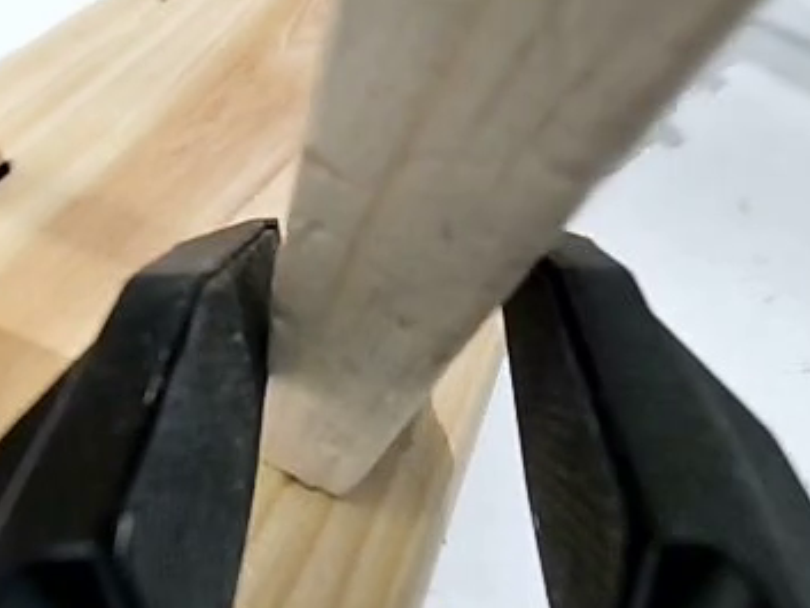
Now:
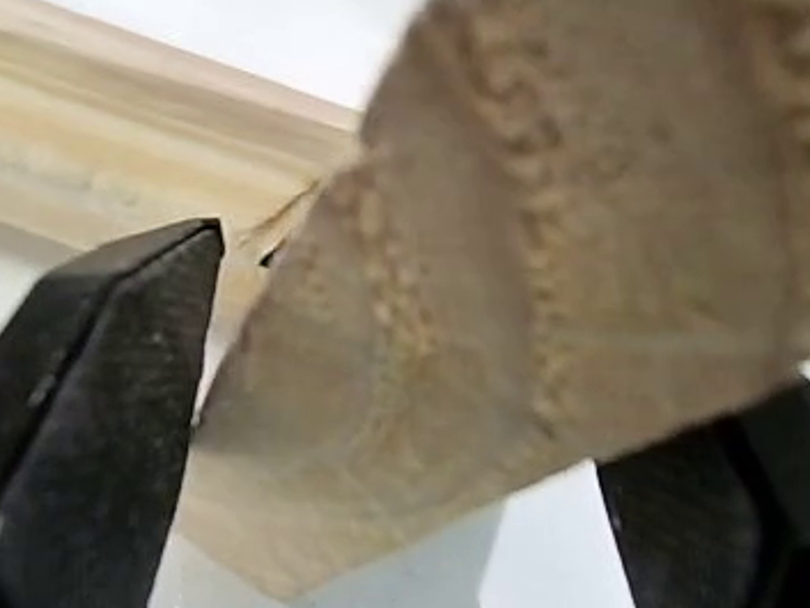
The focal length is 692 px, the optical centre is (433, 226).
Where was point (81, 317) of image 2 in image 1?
on the gripper
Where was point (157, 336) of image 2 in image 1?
on the gripper
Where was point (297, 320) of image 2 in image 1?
moved
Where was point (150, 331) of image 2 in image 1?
on the gripper
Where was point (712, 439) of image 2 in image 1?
on the gripper
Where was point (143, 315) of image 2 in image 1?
on the gripper
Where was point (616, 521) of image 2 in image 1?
on the gripper
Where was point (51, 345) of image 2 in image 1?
on the gripper
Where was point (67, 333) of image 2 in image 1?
on the gripper
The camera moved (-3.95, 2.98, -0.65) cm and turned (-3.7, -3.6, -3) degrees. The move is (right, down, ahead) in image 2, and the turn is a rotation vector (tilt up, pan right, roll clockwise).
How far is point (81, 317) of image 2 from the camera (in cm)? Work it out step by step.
Same point in image 1: it moves with the camera, so can't triangulate
Estimated depth ≈ 6.4 cm
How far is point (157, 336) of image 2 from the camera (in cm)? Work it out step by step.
Same point in image 1: it moves with the camera, so can't triangulate
Estimated depth ≈ 7.5 cm
